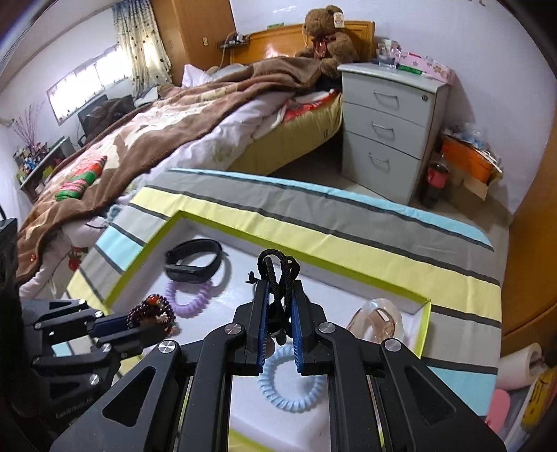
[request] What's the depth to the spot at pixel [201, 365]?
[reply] ~5.8 cm
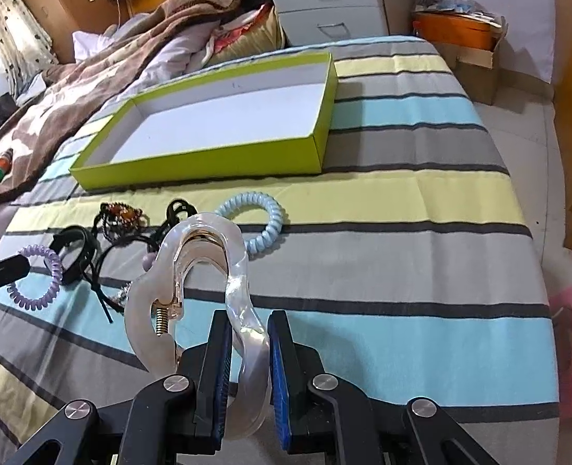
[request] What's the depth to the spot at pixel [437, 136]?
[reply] ~22.3 cm
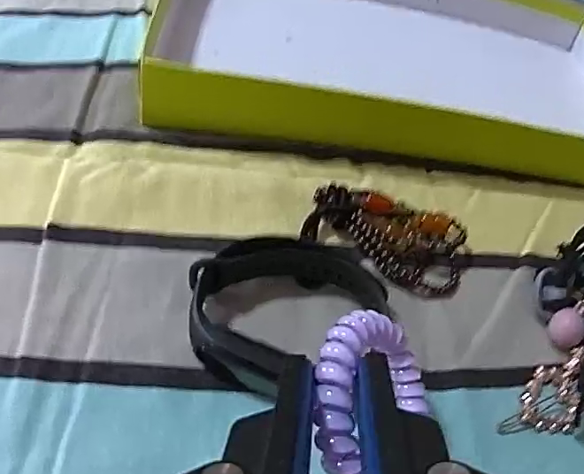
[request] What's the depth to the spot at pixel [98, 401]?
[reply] ~15.3 cm
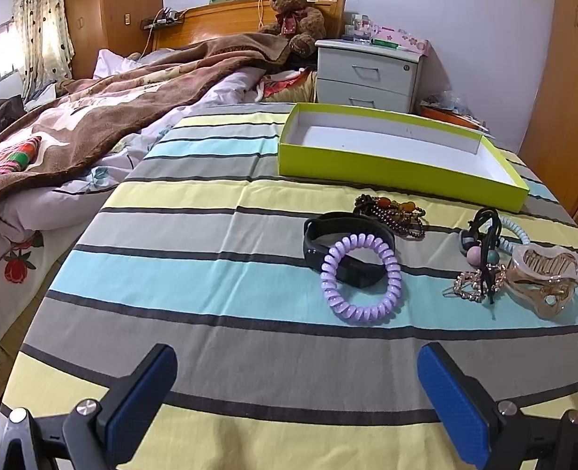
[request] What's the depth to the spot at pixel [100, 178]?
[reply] ~45.0 cm
